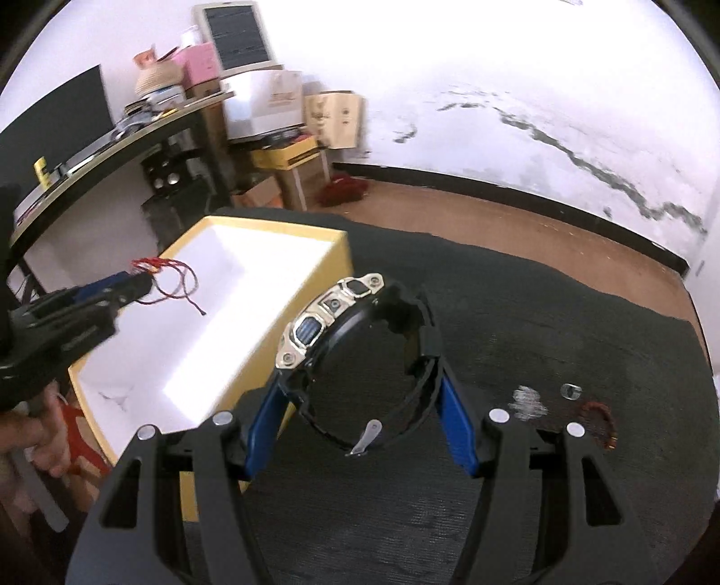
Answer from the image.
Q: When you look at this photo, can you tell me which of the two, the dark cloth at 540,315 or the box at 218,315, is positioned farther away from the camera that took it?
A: The box
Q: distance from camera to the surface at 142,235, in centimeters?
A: 105.7 cm
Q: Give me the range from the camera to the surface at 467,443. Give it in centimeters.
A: 6.9 cm
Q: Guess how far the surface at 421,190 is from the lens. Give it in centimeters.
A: 150.1 cm
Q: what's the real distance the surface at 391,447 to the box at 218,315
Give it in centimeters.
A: 29.1 cm
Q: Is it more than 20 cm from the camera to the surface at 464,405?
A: No
